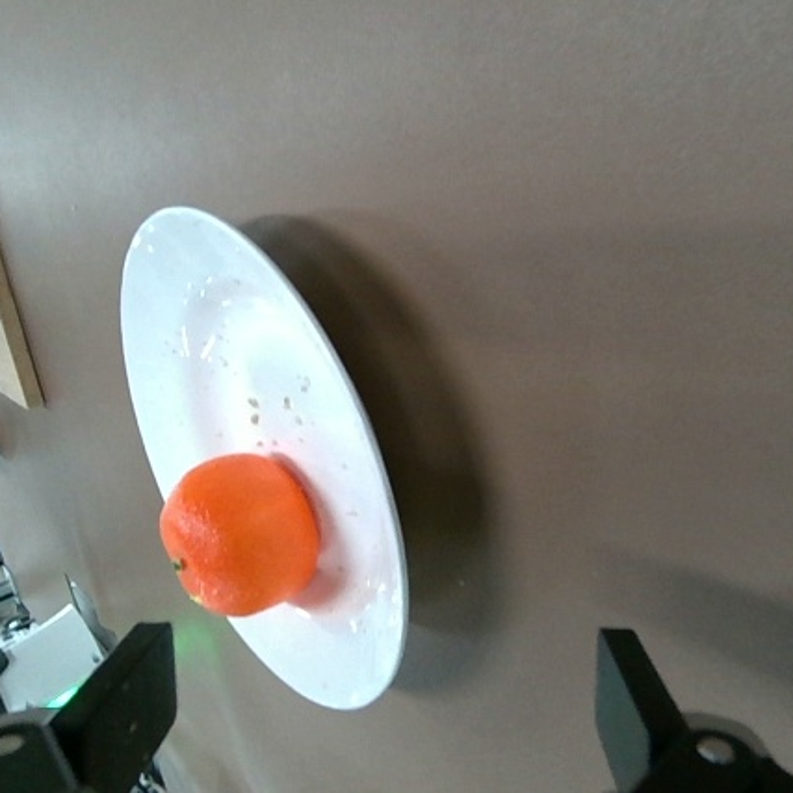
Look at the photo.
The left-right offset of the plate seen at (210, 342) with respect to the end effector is 98 mm left.
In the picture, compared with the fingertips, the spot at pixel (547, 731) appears lower.
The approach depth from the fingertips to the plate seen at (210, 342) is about 192 mm.
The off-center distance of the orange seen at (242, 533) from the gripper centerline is 70 mm left.
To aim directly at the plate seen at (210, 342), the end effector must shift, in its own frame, up.
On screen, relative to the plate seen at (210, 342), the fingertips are lower.
